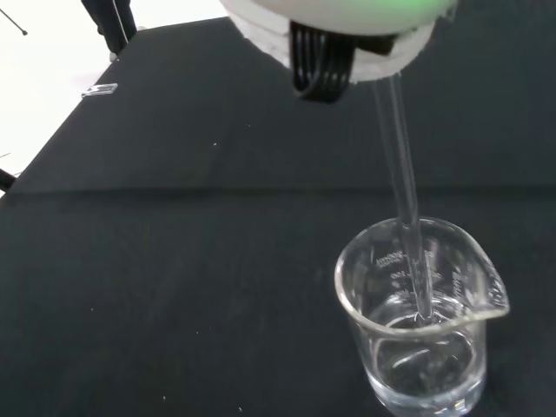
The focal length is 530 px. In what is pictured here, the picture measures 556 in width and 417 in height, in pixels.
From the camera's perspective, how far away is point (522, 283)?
1.097 ft

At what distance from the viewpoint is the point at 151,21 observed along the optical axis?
2.721 m

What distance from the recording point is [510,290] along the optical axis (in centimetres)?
33.3

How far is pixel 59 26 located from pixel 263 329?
10.111 ft

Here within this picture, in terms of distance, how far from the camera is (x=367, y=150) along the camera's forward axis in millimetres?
461

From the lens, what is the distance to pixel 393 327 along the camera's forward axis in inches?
12.01

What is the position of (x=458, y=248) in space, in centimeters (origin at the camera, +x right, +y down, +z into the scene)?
(8.5, 1.9, 25.5)

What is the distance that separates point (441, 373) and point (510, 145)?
227 millimetres

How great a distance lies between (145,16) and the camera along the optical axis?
2.788m

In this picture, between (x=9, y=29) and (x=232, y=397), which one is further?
(x=9, y=29)

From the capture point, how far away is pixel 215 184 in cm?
48.3

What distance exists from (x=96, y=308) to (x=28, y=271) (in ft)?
0.315

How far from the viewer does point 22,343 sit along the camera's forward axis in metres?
0.408

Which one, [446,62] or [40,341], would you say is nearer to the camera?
[40,341]

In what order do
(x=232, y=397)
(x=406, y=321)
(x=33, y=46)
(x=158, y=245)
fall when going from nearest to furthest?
(x=406, y=321)
(x=232, y=397)
(x=158, y=245)
(x=33, y=46)

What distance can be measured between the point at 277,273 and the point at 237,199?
3.80 inches

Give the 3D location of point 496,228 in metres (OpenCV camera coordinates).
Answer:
(0.149, 0.013, 0.369)
